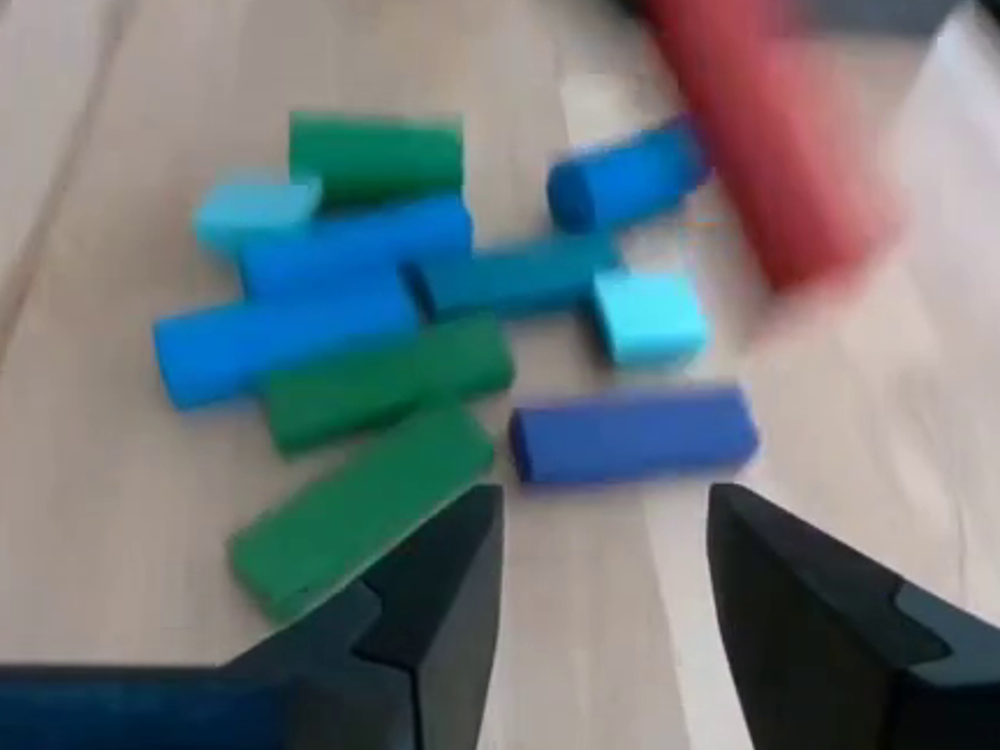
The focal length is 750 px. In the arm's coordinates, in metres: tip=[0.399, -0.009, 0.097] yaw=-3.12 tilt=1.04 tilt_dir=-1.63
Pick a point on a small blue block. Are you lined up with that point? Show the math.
Small blue block: pixel (630, 436)
Spot straight below the gripper: (523, 710)
Gap right in the image ≈ 0.030 m
Gap up in the image ≈ 0.075 m
Image right, in the arm's axes = (cos(yaw), sin(yaw)) = (cos(-3.12), sin(-3.12)) = (-1.000, -0.022)
Image up, in the arm's axes = (-sin(yaw), cos(yaw)) = (0.022, -1.000)
Move = gap right × image right + gap up × image up = 0.030 × (-1.000, -0.022) + 0.075 × (0.022, -1.000) = (-0.028, -0.076) m
Goal = tip + move = (0.399, -0.009) + (-0.028, -0.076) = (0.371, -0.085) m
Distance to move = √((-0.028)² + (-0.076)²) = 0.081 m
Lined up (within 0.02 m)? 0.081 ≥ 0.02, so no
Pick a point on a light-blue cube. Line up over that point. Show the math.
Light-blue cube: pixel (651, 318)
Spot straight below the gripper: (523, 710)
Gap right in the image ≈ 0.039 m
Gap up in the image ≈ 0.119 m
Image right, in the arm's axes = (cos(yaw), sin(yaw)) = (cos(-3.12), sin(-3.12)) = (-1.000, -0.022)
Image up, in the arm's axes = (-sin(yaw), cos(yaw)) = (0.022, -1.000)
Move = gap right × image right + gap up × image up = 0.039 × (-1.000, -0.022) + 0.119 × (0.022, -1.000) = (-0.036, -0.120) m
Goal = tip + move = (0.399, -0.009) + (-0.036, -0.120) = (0.363, -0.129) m
Distance to move = √((-0.036)² + (-0.120)²) = 0.125 m
Lined up already (within 0.02 m)? 0.125 ≥ 0.02, so no
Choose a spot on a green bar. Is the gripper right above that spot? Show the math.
Green bar: pixel (322, 538)
Spot straight below the gripper: (523, 710)
Gap right in the image ≈ -0.054 m
Gap up in the image ≈ 0.034 m
Image right, in the arm's axes = (cos(yaw), sin(yaw)) = (cos(-3.12), sin(-3.12)) = (-1.000, -0.022)
Image up, in the arm's axes = (-sin(yaw), cos(yaw)) = (0.022, -1.000)
Move = gap right × image right + gap up × image up = -0.054 × (-1.000, -0.022) + 0.034 × (0.022, -1.000) = (0.055, -0.033) m
Goal = tip + move = (0.399, -0.009) + (0.055, -0.033) = (0.454, -0.042) m
Distance to move = √(0.055² + (-0.033)²) = 0.064 m
Lined up (within 0.02 m)? 0.064 ≥ 0.02, so no
